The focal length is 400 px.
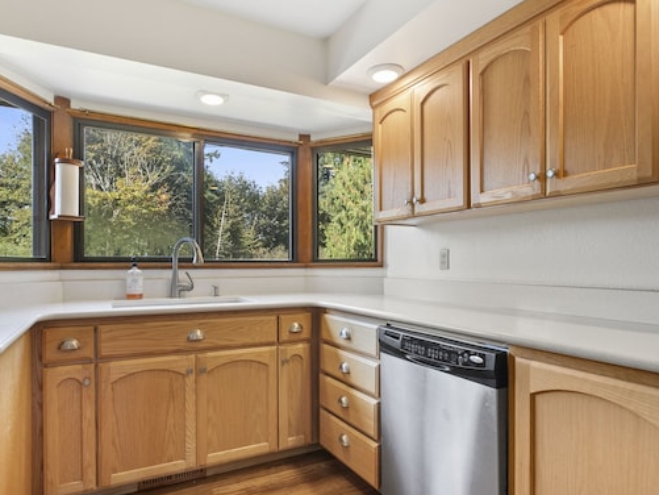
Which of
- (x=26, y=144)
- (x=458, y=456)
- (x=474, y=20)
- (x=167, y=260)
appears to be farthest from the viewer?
(x=167, y=260)

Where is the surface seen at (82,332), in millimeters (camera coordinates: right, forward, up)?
(-1092, 1700, -375)

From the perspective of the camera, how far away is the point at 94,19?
178cm

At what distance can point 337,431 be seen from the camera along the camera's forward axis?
6.75 feet

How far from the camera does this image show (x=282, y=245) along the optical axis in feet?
9.65

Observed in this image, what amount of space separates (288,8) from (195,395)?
1.98 metres

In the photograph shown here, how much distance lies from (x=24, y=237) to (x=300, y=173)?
5.73 feet

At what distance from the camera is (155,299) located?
7.65 feet

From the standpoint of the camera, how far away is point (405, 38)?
187 cm

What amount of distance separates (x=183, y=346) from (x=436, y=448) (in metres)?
1.20

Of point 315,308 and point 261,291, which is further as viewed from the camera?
point 261,291

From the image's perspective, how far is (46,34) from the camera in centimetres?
168

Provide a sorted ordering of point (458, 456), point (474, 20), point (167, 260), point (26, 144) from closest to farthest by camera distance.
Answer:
1. point (458, 456)
2. point (474, 20)
3. point (26, 144)
4. point (167, 260)

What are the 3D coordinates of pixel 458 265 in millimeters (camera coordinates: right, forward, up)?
(690, 2239, -99)

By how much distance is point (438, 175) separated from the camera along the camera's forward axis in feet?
6.40

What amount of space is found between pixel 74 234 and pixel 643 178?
2.61 metres

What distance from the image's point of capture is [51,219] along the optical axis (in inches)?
84.1

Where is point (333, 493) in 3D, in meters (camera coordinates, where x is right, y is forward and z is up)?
(0.02, 1.93, -1.19)

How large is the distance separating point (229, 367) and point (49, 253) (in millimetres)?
1224

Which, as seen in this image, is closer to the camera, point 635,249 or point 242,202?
point 635,249

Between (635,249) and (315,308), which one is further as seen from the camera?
(315,308)

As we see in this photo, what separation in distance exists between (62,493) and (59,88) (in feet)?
6.64

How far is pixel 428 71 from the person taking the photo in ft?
6.58
